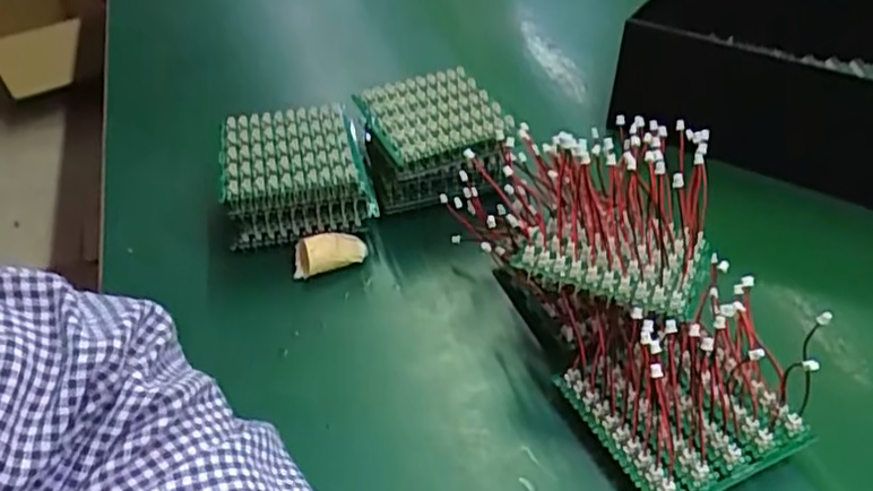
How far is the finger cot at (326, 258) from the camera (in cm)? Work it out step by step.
Endpoints: (294, 266), (367, 245)
Actual span ≈ 4.5 cm
Span in pixels = √((367 - 294)² + (266 - 245)²) = 76 px
Focal length ≈ 720 px
Depth = focal length · actual span / span in pixels = 720 · 4.5 / 76 = 42.6 cm
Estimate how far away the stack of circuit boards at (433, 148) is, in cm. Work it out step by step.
Endpoints: (367, 156), (514, 119)
Actual span ≈ 10.2 cm
Span in pixels = √((514 - 367)² + (156 - 119)²) = 152 px
Depth = focal length · actual span / span in pixels = 720 · 10.2 / 152 = 48.3 cm
